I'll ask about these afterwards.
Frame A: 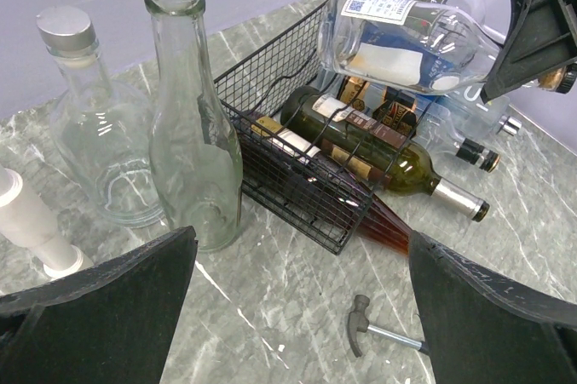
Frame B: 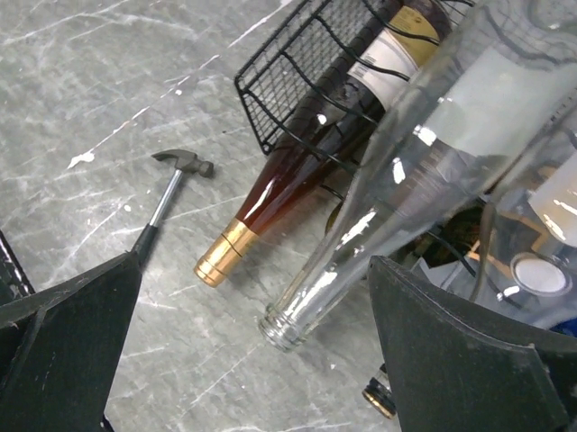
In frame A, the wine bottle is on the right.
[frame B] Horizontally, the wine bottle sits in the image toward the right.
